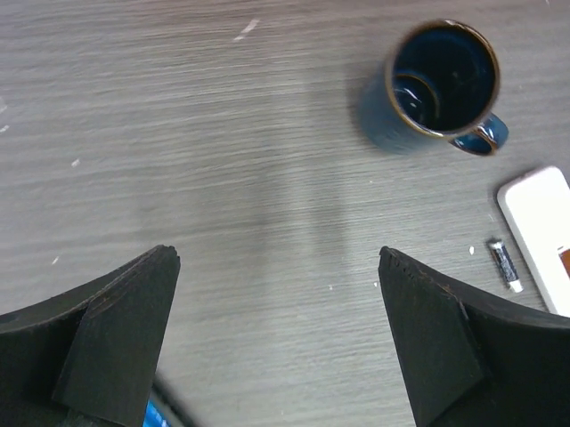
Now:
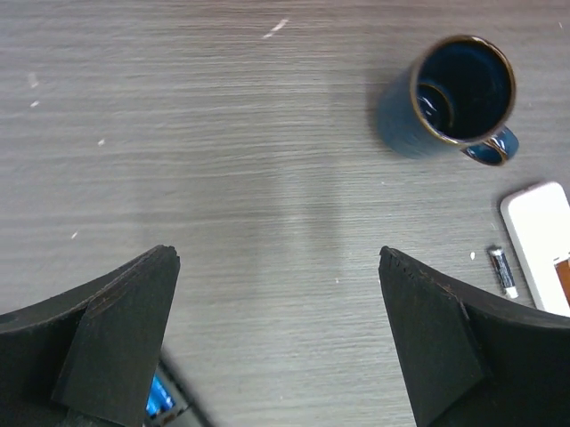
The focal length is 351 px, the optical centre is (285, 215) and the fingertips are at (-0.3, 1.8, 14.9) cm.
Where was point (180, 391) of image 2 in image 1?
[176, 413]
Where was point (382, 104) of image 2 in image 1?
[363, 99]
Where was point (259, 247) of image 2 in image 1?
[247, 259]
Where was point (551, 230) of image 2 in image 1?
[553, 218]
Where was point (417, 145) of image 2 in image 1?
[399, 140]
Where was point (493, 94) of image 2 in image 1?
[477, 79]
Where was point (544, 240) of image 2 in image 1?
[545, 229]
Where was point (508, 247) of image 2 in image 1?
[508, 239]
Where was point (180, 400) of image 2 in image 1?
[176, 423]
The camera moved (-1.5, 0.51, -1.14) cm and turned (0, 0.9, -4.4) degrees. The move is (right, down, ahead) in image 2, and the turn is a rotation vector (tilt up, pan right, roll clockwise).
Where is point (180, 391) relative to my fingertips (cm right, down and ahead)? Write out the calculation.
In image 1: (176, 413)
Lens distortion: small
Without the rotation = (176, 413) rotated by (0, -0.9, 4.4) degrees = (155, 405)
Parallax in x = 155 - 180 = -25 px
Pixels from centre = 155 - 285 = -130 px
Depth = (focal length × move right - pixels from centre × move ahead) / parallax = (351 × (-1.5) - (-130) × (-1.14)) / (-25) = (-526.5 - 148.2) / (-25) = -674.7 / (-25) = 27.0 cm
Right of the camera ≈ -8.2 cm
Down from the camera ≈ 13.7 cm
Offset = (right, down, depth) - fingertips = (-8.2, 13.7, 27.0) - (-0.3, 1.8, 14.9) = (-7.9, 11.9, 12.1) cm
Would the fingertips close on that exact spot? no
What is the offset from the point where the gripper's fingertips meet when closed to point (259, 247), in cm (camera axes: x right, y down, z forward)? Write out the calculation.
In image 1: (247, 259)
Lens distortion: small
Without the rotation = (247, 259) rotated by (0, -0.9, 4.4) degrees = (238, 256)
Parallax in x = 238 - 259 = -21 px
Pixels from centre = 238 - 285 = -47 px
Depth = (focal length × move right - pixels from centre × move ahead) / parallax = (351 × (-1.5) - (-47) × (-1.14)) / (-21) = (-526.5 - 53.58) / (-21) = -580.08 / (-21) = 27.6 cm
Right of the camera = (x - centre x) × depth / focal length = (259 - 285) × 27.6 / 351 = -2.0 cm
Down from the camera = (y - centre y) × depth / focal length = (247 - 215) × 27.6 / 351 = 2.5 cm
Offset = (right, down, depth) - fingertips = (-2.0, 2.5, 27.6) - (-0.3, 1.8, 14.9) = (-1.7, 0.7, 12.7) cm
Would the fingertips close on that exact spot? no
